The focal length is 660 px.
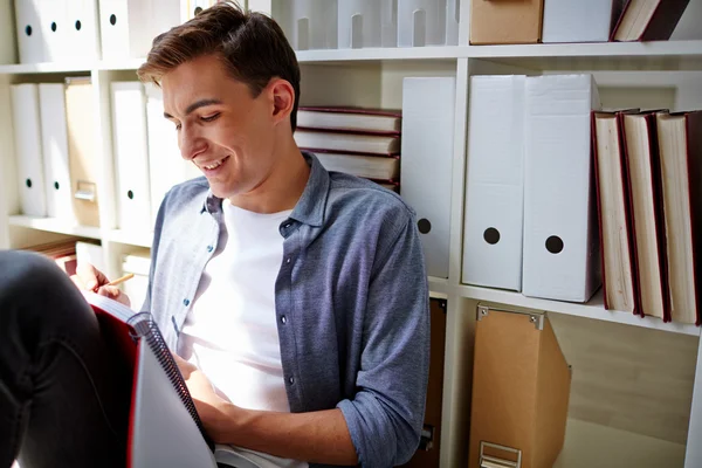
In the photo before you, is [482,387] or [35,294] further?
[482,387]

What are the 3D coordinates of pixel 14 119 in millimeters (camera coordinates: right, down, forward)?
(-902, -306, 1762)

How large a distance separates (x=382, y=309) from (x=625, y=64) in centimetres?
66

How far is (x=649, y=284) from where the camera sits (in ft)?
3.36

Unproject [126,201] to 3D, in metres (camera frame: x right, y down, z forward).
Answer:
(-0.55, -0.08, 1.62)

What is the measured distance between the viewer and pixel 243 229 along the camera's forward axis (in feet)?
3.96

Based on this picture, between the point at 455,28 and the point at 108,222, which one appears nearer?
the point at 455,28

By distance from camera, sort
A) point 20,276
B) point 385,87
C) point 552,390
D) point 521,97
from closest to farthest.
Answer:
1. point 20,276
2. point 521,97
3. point 552,390
4. point 385,87

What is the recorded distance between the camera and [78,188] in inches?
66.7

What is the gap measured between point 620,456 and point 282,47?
107cm

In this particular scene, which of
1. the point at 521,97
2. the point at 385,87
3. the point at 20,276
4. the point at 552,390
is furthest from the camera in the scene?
the point at 385,87

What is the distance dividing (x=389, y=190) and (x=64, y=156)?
949mm

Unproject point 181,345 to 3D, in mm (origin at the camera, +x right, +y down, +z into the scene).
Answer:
(-316, 209, 1229)

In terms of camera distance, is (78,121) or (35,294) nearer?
(35,294)

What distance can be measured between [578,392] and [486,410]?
1.26 feet

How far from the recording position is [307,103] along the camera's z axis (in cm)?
147

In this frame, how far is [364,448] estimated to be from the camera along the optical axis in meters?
0.99

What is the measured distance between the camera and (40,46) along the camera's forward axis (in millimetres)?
1703

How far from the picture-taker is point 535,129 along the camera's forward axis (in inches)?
41.9

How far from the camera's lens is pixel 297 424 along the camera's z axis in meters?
1.00

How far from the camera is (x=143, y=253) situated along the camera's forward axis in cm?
173

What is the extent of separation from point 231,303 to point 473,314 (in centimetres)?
47

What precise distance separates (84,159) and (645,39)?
4.28 feet
